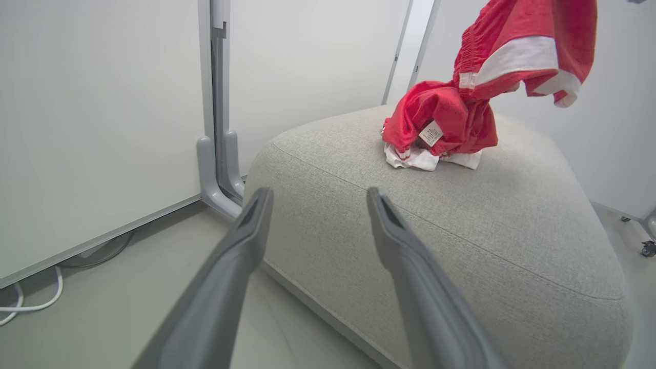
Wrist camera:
Query: Check whether the camera can see a white label. (yes/no)
Result: yes
Query: Please tell me the depth of the surface at column 400, row 185 as seen from the camera. Measure in cm. Answer in a sentence.
Result: The camera is 33.0cm from the surface at column 400, row 185.
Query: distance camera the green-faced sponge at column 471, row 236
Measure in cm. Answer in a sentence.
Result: This photo doesn't show any green-faced sponge.
Query: What depth would a depth sensor at the camera report for the seat at column 461, row 231 (cm)? Tell me briefly.
Result: Roughly 28.1cm from the viewpoint.
